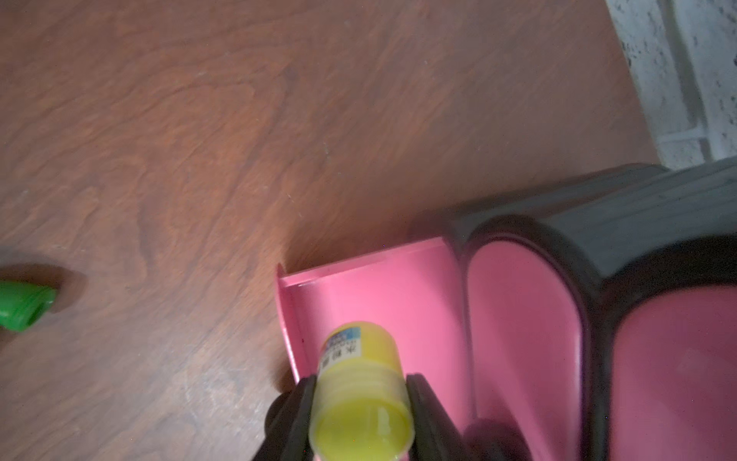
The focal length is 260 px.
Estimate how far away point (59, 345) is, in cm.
13.9
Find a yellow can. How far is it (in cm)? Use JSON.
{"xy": [362, 426], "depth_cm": 6.8}
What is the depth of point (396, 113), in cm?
17.9
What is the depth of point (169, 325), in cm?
15.3
